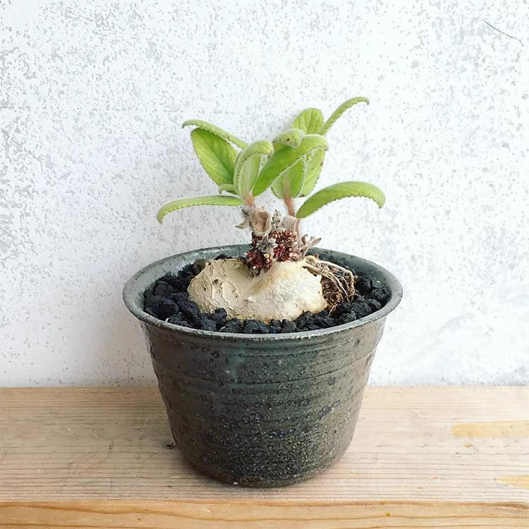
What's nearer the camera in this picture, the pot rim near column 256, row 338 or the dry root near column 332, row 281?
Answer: The pot rim is nearer.
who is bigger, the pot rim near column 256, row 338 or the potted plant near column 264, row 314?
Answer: I'd go with the potted plant.
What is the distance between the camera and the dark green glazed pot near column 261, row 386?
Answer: Somewhere near 14.3 inches.
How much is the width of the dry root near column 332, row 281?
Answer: Approximately 0.5 inches.
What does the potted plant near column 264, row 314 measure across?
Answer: Looks like 4.2 inches.
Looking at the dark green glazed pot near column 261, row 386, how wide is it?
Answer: About 3.9 inches.
